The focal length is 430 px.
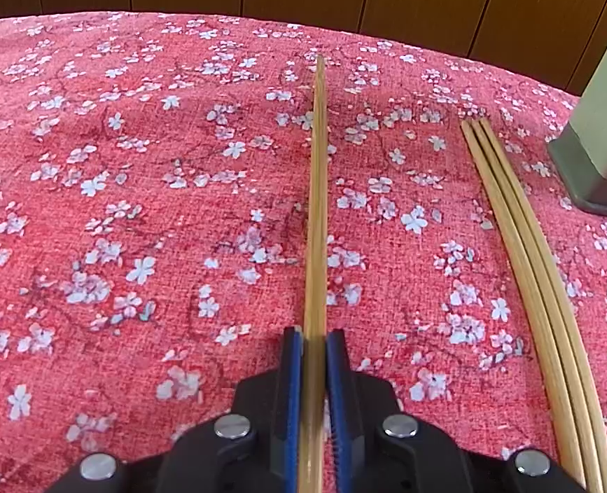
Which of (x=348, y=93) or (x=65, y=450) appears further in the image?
(x=348, y=93)

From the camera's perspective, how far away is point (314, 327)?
129mm

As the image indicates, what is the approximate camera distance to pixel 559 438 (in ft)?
0.379

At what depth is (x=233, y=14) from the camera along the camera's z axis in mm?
1206

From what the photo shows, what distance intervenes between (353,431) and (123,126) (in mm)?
164

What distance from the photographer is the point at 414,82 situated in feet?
0.776

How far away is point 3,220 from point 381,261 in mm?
147

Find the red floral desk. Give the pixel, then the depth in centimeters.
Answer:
(31, 239), 13.7 centimeters

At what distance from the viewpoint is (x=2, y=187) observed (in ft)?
0.488

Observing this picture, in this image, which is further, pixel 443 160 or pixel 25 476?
pixel 443 160

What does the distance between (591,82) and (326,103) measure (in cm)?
14.7

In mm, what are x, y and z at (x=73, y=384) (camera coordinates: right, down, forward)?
(-67, 40, 109)

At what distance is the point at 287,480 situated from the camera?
0.066m

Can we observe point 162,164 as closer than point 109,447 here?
No

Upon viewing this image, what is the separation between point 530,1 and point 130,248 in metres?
1.420

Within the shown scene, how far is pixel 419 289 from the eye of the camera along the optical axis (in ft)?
0.483

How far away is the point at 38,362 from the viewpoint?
0.110 meters

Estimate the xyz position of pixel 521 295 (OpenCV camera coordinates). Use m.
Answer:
(0.084, 0.019, 0.151)
